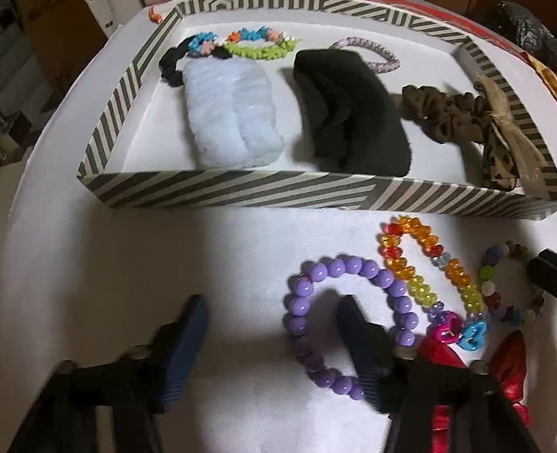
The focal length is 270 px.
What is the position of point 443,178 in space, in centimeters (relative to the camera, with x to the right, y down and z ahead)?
(11.1, -3.2, 15.5)

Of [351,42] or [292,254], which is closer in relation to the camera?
[292,254]

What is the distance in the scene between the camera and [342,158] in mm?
130

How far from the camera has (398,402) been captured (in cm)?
5.8

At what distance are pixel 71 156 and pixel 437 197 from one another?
25.0 cm

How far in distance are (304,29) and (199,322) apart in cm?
27.4

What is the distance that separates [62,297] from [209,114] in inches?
5.41

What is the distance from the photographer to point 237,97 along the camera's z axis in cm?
12.9

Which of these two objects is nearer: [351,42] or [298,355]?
[298,355]

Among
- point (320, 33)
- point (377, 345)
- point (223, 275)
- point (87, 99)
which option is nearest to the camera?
point (377, 345)

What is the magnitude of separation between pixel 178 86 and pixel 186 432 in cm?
22.9

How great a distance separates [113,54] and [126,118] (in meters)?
0.17

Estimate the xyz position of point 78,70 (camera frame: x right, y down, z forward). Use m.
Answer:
(-0.688, -0.545, 0.619)

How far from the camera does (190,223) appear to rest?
0.14m

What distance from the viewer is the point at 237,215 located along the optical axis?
141 millimetres

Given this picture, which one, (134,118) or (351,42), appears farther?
(351,42)

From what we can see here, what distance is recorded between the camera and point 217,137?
0.12m

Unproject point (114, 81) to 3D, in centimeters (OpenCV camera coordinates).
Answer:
(-15.6, -13.9, 19.4)

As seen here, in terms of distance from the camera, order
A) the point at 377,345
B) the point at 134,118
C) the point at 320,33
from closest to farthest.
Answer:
the point at 377,345 → the point at 134,118 → the point at 320,33

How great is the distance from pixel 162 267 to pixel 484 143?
230 mm

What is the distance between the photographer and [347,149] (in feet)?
0.42

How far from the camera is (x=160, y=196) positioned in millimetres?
130

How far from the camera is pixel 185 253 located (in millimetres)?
133
